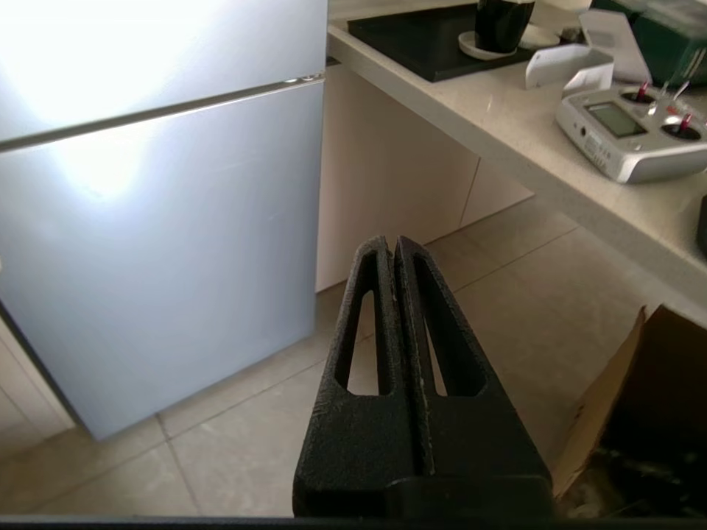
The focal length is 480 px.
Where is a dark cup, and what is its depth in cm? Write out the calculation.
Pixel: (501, 26)
Edge pixels: (475, 25), (525, 27)
Span in pixels = √((525 − 475)² + (27 − 25)²) = 50 px
Real span ≈ 8.1 cm
Distance from the camera = focal length × real span / span in pixels = 480 × 8.1 / 50 = 77.8 cm
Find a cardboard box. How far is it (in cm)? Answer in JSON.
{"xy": [698, 418], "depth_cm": 116.2}
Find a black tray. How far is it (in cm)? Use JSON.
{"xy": [413, 37], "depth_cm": 88.4}
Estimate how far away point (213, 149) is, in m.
0.82
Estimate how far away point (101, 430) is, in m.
1.10
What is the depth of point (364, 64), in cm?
83.0
